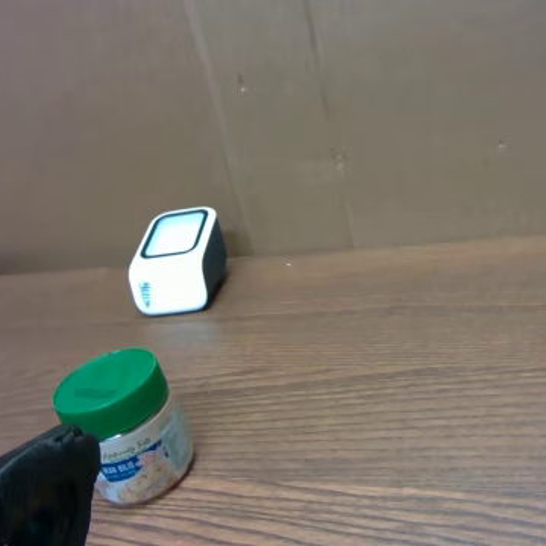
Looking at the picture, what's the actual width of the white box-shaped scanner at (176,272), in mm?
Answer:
about 112 mm
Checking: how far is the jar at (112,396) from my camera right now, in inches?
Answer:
about 11.8 in
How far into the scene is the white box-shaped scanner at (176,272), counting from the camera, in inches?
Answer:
about 21.6 in
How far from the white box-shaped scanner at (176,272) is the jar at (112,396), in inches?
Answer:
about 10.5 in
